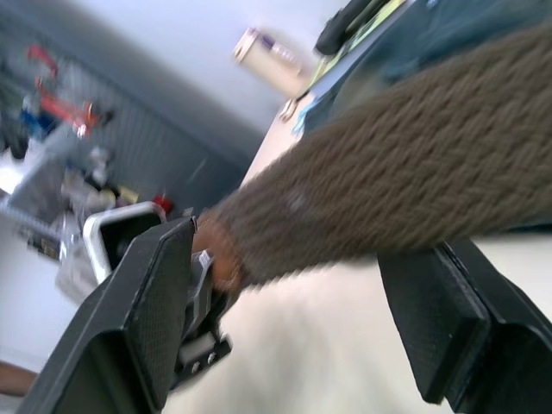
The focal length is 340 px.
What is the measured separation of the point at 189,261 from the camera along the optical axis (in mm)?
93

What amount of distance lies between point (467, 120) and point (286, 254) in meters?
0.056

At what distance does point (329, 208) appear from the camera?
0.255 ft

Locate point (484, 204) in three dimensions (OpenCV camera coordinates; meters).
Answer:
(0.040, 0.001, 0.063)

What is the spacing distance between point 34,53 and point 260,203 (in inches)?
43.81

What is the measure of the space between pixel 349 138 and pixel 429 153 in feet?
0.055

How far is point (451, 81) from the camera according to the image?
0.066 m

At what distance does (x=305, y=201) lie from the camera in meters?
0.081

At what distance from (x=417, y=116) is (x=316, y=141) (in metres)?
0.023

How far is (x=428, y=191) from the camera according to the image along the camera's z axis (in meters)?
0.067

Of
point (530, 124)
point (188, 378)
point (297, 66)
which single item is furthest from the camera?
point (297, 66)

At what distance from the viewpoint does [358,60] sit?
53.6cm

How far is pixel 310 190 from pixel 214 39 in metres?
0.890

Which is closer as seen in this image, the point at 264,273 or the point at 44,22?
the point at 264,273

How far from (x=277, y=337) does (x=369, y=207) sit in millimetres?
311

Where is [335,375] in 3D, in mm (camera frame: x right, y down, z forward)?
(45, 132, 249)

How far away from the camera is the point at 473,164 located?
0.064m

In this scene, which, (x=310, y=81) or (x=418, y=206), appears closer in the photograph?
(x=418, y=206)

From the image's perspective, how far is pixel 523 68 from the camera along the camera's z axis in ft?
0.197

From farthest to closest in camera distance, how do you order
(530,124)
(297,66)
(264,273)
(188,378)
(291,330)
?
(297,66) > (291,330) > (188,378) > (264,273) > (530,124)

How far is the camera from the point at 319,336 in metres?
0.292

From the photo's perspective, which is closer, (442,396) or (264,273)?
(442,396)

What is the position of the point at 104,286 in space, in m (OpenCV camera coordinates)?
(-0.033, 0.017, 0.064)
